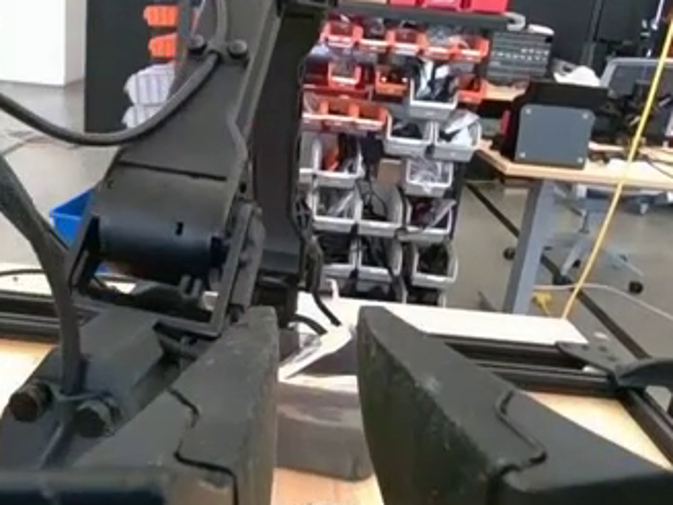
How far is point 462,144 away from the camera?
2233mm

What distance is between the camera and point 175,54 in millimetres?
2605

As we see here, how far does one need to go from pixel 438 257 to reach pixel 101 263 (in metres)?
2.224

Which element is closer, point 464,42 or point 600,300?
point 464,42

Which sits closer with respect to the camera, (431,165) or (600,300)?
(431,165)

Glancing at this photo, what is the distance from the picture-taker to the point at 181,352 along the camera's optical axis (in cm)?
28.0

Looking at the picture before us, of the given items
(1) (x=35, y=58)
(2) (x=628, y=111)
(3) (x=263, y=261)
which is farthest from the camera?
(1) (x=35, y=58)

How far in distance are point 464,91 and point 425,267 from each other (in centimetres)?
64.4

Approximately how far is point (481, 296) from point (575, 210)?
106.5cm

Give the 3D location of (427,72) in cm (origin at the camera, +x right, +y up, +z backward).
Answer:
(29.1, 59.1, -219.3)

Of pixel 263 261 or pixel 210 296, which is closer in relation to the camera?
pixel 210 296

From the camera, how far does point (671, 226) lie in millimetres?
4724

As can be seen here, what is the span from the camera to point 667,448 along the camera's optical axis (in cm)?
63.9

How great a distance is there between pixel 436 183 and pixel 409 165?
109 millimetres

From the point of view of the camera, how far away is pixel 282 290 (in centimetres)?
64.9

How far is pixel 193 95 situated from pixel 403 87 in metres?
1.976

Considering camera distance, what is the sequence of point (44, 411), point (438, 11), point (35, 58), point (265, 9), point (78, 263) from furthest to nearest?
point (35, 58) → point (438, 11) → point (265, 9) → point (78, 263) → point (44, 411)

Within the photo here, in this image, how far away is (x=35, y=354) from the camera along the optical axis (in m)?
0.637

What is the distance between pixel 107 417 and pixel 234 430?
0.188 metres

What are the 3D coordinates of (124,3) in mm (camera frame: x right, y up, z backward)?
(-1444, 1697, -4259)

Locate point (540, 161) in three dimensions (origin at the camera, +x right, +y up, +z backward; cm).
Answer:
(65.7, 30.3, -225.2)

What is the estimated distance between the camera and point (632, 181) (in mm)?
2177

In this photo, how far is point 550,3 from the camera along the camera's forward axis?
15.813 ft
